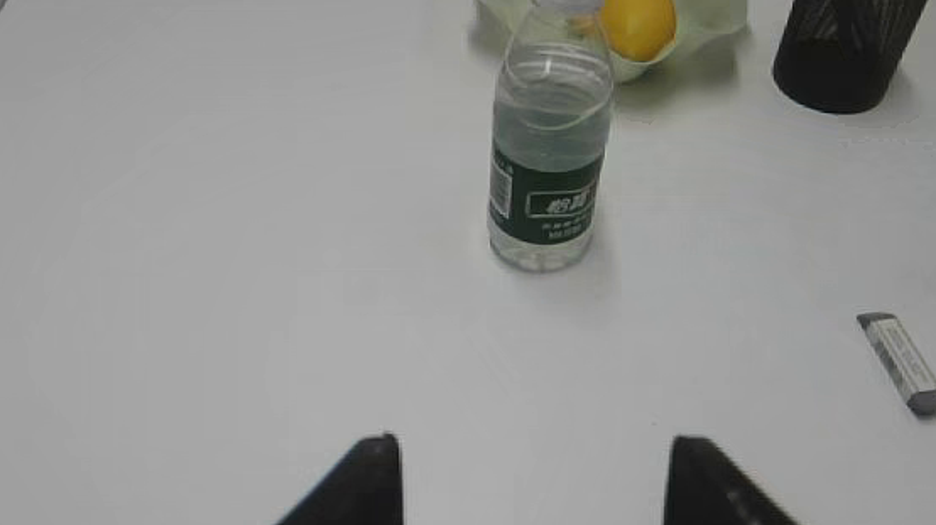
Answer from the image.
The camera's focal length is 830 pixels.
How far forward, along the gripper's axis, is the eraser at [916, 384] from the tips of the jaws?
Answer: Approximately 268 mm.
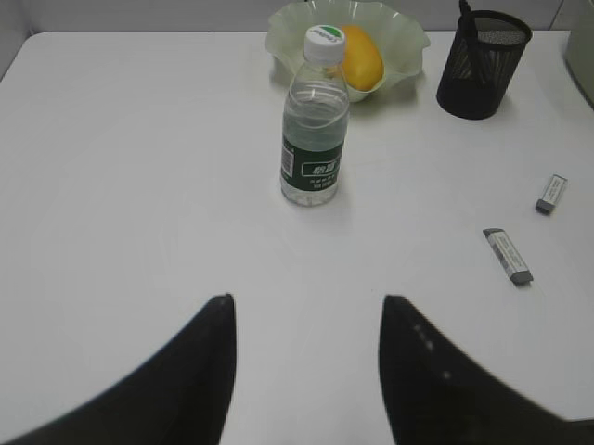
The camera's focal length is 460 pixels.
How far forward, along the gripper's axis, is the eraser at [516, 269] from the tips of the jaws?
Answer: Approximately 266 mm.
